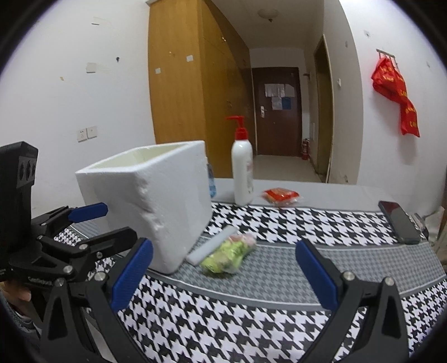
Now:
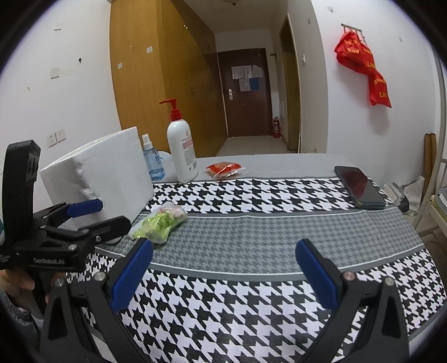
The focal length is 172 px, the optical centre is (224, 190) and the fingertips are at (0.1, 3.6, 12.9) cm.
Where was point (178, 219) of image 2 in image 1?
[250, 248]
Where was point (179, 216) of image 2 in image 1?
[251, 245]
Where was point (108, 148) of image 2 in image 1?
[176, 164]
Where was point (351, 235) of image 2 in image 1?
[396, 267]
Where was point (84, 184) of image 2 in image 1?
[146, 207]
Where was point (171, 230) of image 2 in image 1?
[242, 259]
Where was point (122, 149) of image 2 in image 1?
[190, 167]
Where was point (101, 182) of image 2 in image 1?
[166, 205]
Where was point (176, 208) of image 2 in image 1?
[249, 237]
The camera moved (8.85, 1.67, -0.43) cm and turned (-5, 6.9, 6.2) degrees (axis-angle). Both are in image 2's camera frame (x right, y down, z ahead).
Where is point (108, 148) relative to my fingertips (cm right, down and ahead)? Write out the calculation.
Match in image 1: (176, 164)
Lens distortion: too large to triangulate
Estimated depth: about 21.7 cm
Right of the camera: about -18.0 cm
Down from the camera: about -6.5 cm
Offset = (right, down, depth) - fingertips = (-18.0, -6.5, 21.7) - (0.1, 3.6, 12.9) = (-18.1, -10.1, 8.8) cm
Would closing now pinch that exact spot? no
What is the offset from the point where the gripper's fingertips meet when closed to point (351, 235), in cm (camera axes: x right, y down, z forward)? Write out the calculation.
Match in image 1: (396, 267)
Lens distortion: too large to triangulate
Estimated depth: about 19.2 cm
Right of the camera: about 18.5 cm
Down from the camera: about 6.5 cm
Offset = (right, down, depth) - fingertips = (18.5, 6.5, 19.2) - (0.1, 3.6, 12.9) = (18.4, 2.9, 6.3) cm
Would closing now pinch that exact spot? no
